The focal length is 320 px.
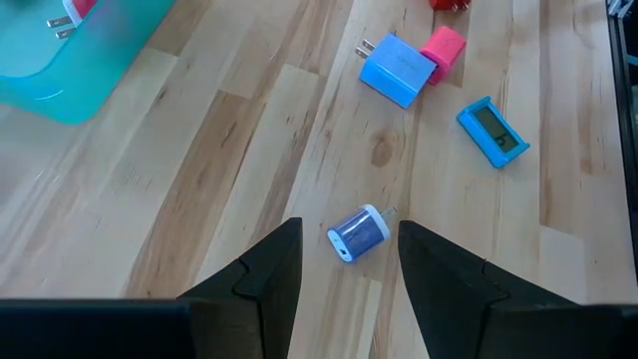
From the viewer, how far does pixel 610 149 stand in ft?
1.094

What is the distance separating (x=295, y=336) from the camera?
0.222 metres

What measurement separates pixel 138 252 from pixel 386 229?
17.6 centimetres

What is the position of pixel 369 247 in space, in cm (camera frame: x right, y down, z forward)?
(3.4, 4.7, 22.9)

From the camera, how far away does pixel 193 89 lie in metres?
0.277

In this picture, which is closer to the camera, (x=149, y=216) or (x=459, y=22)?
(x=149, y=216)

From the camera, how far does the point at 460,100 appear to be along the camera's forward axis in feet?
1.058

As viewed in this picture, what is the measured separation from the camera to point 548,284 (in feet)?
0.879

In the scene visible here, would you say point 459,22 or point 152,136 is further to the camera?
point 459,22

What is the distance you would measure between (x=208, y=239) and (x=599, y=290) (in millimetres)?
327

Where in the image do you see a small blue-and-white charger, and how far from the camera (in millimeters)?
[357, 233], 227 millimeters

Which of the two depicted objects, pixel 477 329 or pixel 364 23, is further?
pixel 364 23

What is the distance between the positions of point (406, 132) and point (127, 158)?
235 millimetres

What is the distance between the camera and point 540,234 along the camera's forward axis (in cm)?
28.4

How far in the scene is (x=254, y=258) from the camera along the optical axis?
76 millimetres

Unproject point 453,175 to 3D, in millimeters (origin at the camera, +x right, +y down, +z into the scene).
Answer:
(119, -6, 290)

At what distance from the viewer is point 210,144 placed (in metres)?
0.262

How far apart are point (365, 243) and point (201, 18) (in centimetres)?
25.7
